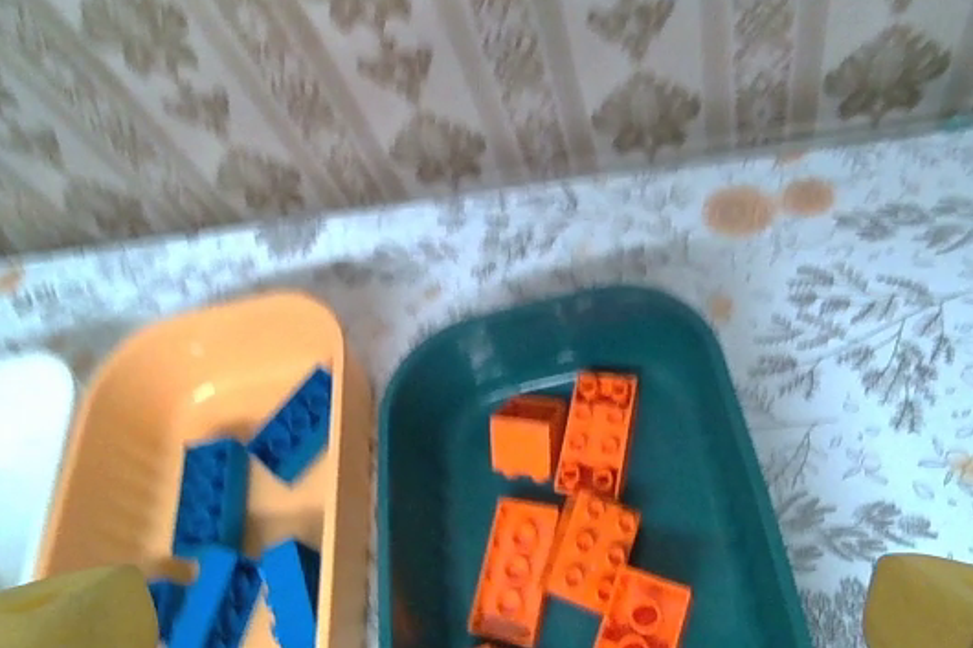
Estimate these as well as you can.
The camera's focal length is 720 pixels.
Question: Check: the dark teal plastic bowl located at (724,470) lies to the left of the end effector?
A) No B) Yes
Answer: A

Question: Project the fingertip-to-dark teal plastic bowl located at (724,470) vector onto the approach axis: how long is it?
A) 20 centimetres B) 39 centimetres C) 10 centimetres D) 5 centimetres
Answer: A

